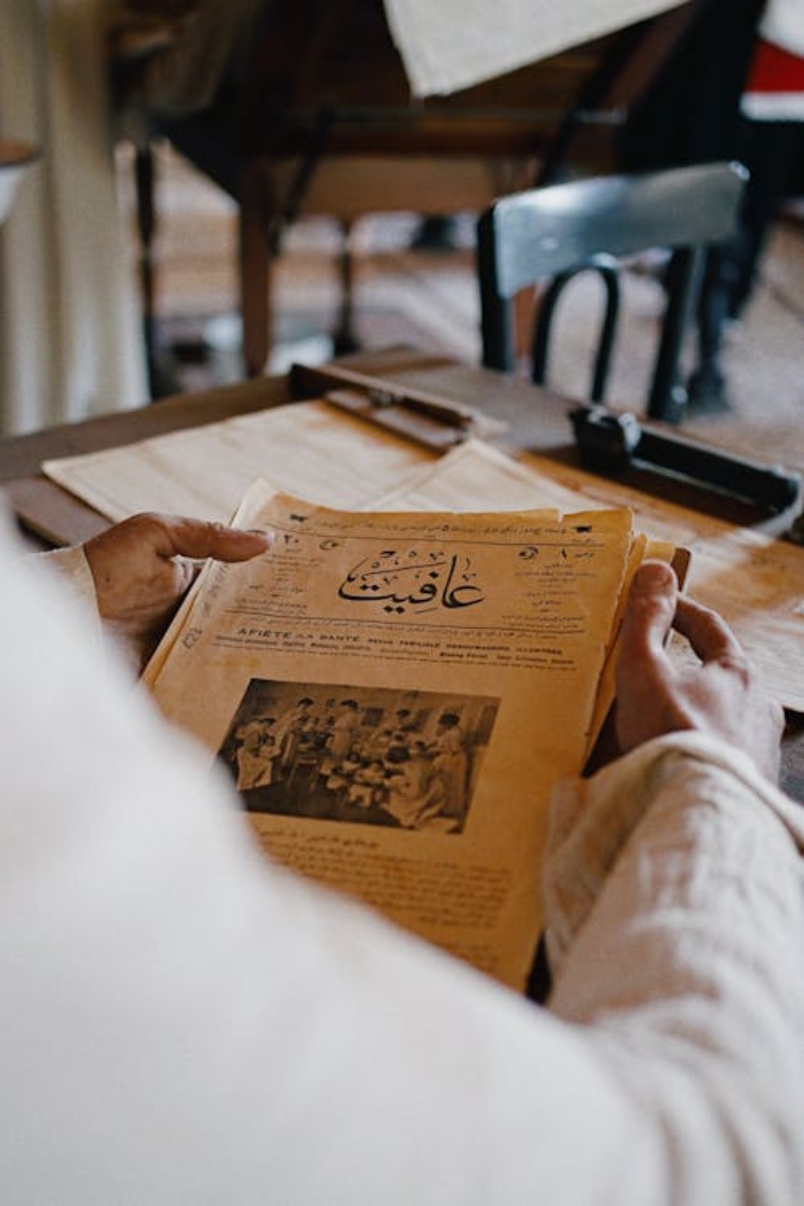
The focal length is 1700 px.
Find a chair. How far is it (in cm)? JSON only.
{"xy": [597, 248], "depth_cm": 237.0}
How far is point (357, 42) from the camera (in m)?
3.314
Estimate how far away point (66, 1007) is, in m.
0.976
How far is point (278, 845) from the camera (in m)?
1.350
